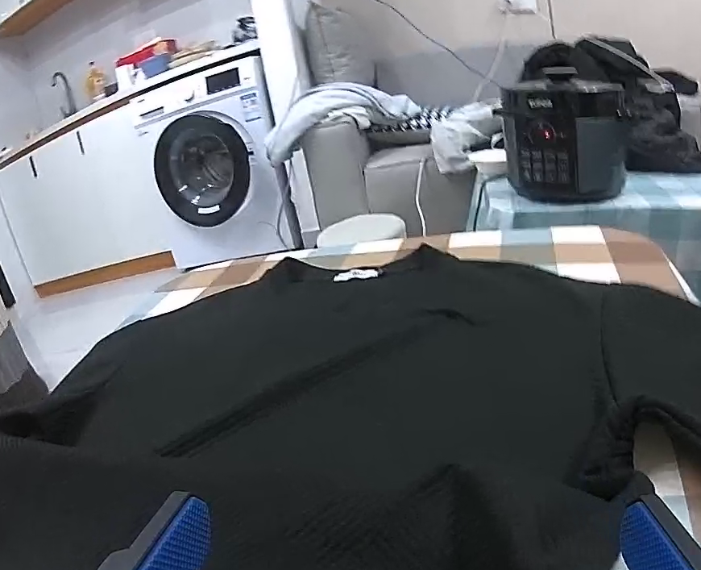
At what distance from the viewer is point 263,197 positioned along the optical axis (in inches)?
73.96

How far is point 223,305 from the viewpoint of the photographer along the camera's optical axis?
1.647 ft

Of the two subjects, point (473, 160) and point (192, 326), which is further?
point (473, 160)

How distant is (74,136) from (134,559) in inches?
90.30

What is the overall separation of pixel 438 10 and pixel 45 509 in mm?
2220

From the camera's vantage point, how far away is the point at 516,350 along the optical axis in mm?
329

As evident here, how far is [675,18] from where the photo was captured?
1.67m

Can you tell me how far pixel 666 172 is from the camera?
1.01 metres

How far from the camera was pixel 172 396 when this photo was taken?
0.36 metres

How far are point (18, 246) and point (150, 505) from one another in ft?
8.45

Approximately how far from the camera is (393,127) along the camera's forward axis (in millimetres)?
1641

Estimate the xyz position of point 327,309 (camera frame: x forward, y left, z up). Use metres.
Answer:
(0.447, 0.021, -0.022)

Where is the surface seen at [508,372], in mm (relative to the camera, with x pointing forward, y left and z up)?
(308, -103, -57)

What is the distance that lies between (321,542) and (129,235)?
2131mm

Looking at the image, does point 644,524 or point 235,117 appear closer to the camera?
point 644,524

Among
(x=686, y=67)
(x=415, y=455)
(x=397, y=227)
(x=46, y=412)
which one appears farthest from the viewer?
(x=686, y=67)

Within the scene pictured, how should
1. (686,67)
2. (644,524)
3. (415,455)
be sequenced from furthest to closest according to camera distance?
(686,67) → (415,455) → (644,524)

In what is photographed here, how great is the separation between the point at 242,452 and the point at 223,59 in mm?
1774

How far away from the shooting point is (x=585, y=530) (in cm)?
17.9

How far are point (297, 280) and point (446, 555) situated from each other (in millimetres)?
365

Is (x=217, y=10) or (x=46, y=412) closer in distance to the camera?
(x=46, y=412)

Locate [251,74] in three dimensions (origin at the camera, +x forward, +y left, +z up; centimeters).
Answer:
(169.8, 38.0, 79.0)

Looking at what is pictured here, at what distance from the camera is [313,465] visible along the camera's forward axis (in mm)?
265
